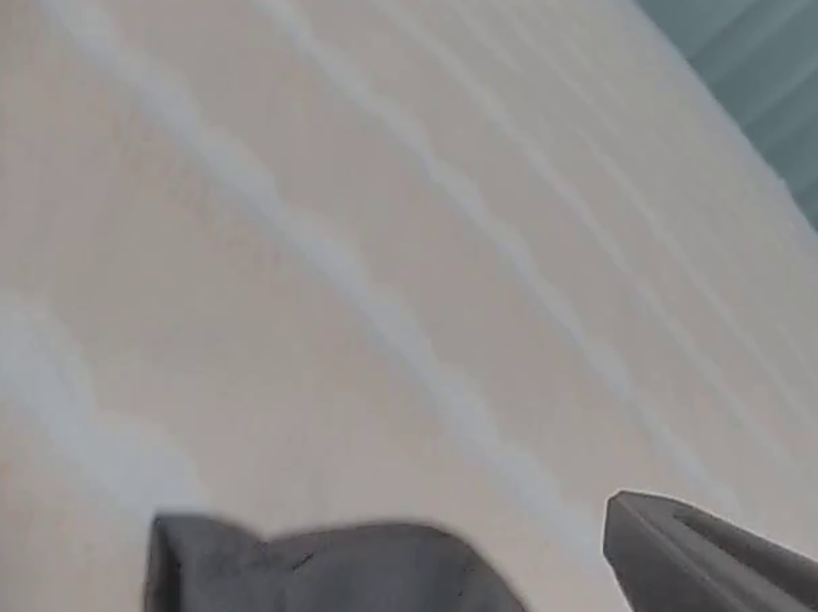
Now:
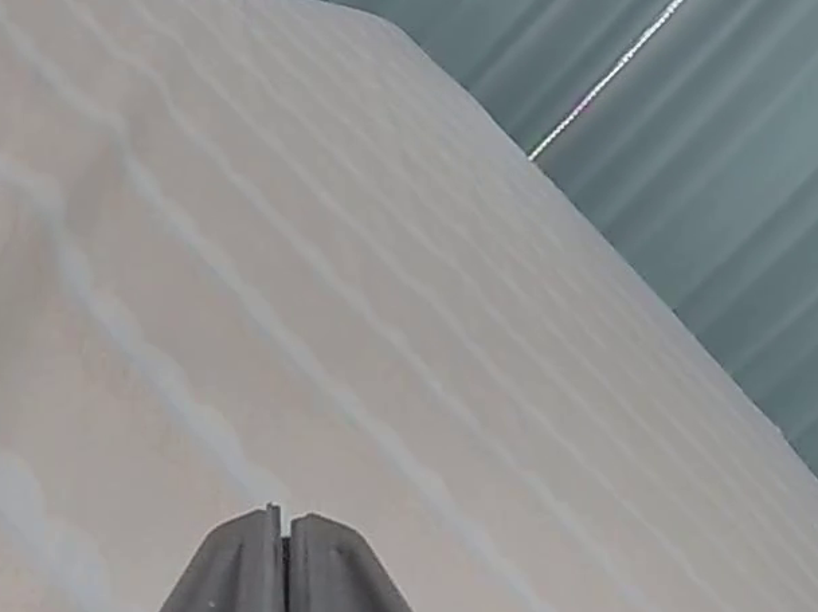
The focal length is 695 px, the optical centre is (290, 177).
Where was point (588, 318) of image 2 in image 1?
[610, 36]
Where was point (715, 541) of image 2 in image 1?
[739, 245]
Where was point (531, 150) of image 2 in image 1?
out of view
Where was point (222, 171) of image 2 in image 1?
out of view
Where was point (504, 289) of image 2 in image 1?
out of view
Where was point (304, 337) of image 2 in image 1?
out of view
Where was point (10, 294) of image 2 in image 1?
out of view
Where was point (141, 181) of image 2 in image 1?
out of view
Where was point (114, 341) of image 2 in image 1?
out of view
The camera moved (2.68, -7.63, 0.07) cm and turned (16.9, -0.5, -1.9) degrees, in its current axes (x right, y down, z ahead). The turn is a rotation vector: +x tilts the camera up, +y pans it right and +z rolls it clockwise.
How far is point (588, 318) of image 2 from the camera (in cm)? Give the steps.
Match in image 1: (610, 36)
Lens distortion: too large to triangulate
Estimated depth ~ 64.5 cm
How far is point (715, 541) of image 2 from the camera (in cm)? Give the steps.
Match in image 1: (739, 245)
Lens distortion: too large to triangulate
Estimated depth ~ 44.6 cm
